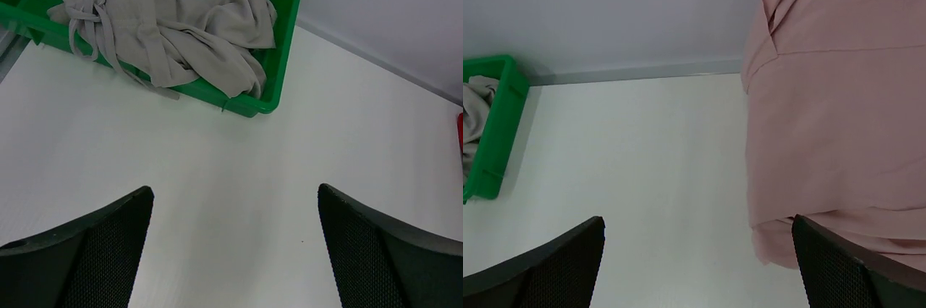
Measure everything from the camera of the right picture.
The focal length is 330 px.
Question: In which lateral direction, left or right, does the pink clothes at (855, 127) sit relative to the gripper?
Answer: Right.

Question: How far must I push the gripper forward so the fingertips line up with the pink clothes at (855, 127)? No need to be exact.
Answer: About 11 centimetres.

